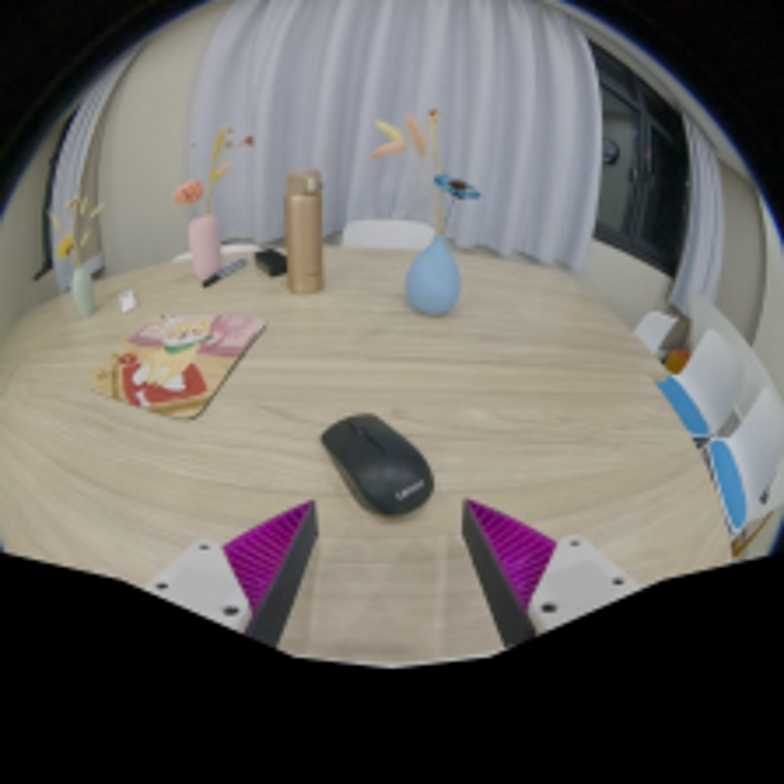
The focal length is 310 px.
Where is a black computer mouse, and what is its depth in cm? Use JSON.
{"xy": [386, 470], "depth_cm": 21.9}
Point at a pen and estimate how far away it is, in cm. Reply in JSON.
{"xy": [239, 264], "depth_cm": 59.4}
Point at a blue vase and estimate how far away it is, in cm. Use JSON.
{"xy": [435, 285], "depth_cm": 42.0}
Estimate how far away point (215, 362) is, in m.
0.338
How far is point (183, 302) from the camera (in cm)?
46.4
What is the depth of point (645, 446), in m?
0.297
